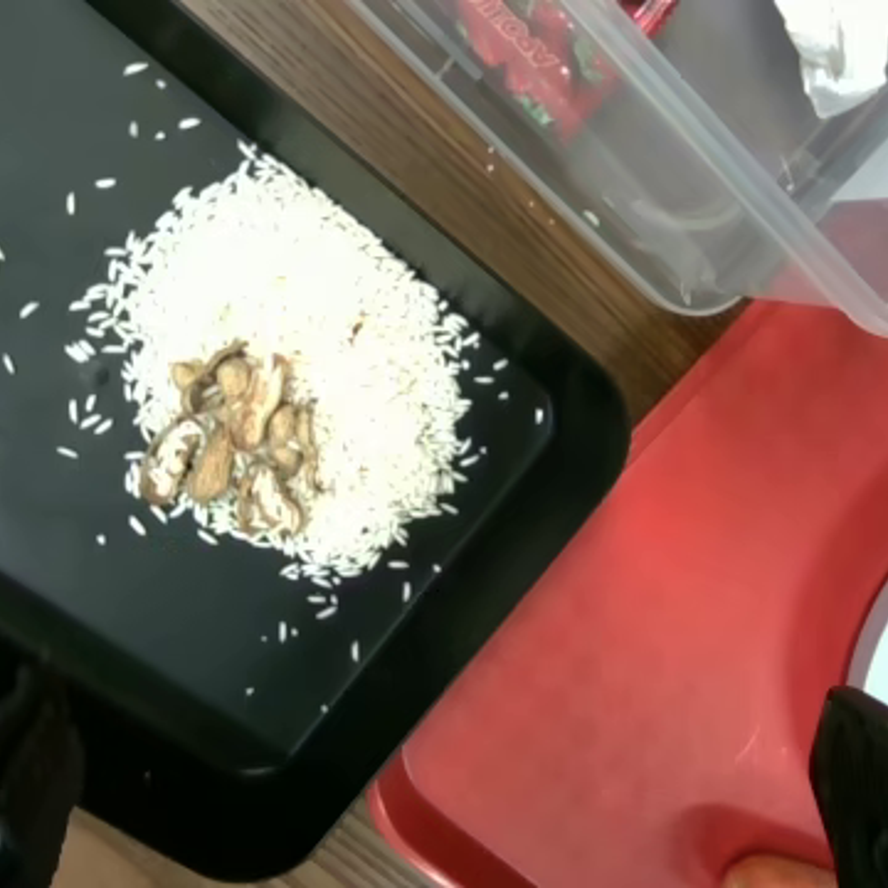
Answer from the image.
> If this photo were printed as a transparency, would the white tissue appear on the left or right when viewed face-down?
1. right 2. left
2. left
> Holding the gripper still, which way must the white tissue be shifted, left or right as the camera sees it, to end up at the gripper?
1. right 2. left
2. left
